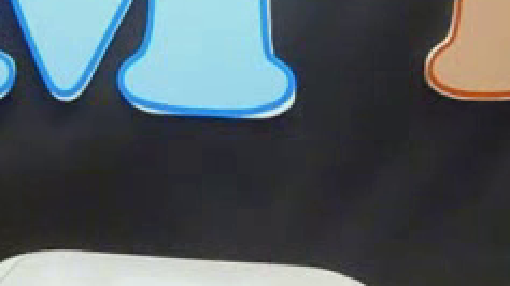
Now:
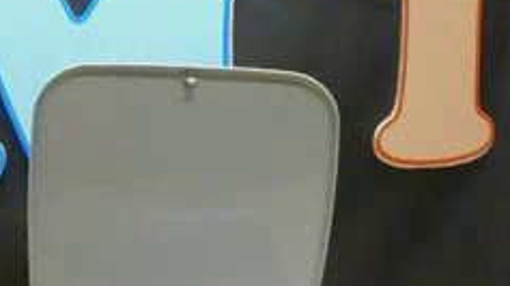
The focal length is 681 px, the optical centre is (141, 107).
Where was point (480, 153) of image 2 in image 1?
out of view
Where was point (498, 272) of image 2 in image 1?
out of view
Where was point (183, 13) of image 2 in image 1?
out of view
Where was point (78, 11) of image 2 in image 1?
out of view
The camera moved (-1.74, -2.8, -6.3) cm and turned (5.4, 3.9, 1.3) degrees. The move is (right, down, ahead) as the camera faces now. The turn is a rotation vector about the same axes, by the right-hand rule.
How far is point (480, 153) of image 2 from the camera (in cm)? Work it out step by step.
Match in image 1: out of view, so can't triangulate
Depth by eye ≈ 66.4 cm
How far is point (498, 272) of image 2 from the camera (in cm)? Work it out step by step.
Match in image 1: out of view, so can't triangulate
Depth by eye ≈ 67.4 cm
